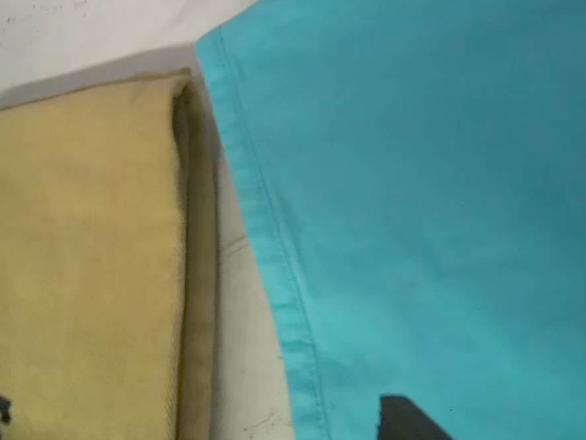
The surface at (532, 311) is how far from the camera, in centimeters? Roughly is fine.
Roughly 17 cm
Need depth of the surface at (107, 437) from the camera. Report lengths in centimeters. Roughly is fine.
Roughly 21 cm
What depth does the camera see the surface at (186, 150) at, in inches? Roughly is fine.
Roughly 9 in
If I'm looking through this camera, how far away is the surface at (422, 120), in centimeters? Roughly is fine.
Roughly 19 cm
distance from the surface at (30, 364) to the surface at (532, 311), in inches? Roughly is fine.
Roughly 9 in
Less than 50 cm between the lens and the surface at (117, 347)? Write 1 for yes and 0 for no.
1
